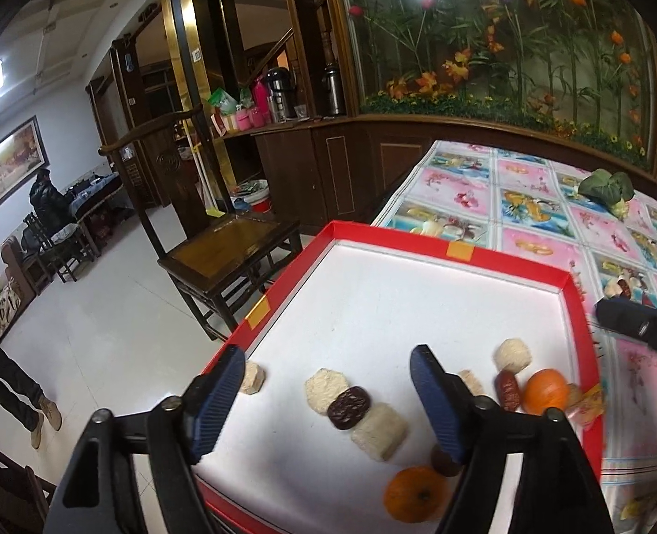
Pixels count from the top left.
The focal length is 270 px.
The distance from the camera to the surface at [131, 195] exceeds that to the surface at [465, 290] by 0.531 meters.
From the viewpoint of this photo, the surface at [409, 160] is 1.315 meters away.
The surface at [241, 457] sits 0.130 meters from the camera.
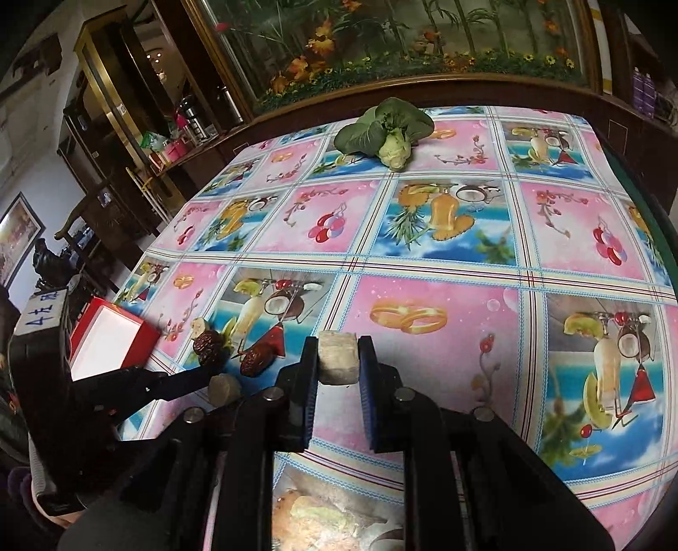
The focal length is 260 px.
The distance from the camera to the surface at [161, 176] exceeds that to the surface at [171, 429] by 1.652 meters.
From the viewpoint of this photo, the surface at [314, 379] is 0.095 meters away.
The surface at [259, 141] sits 1.311 meters from the camera.
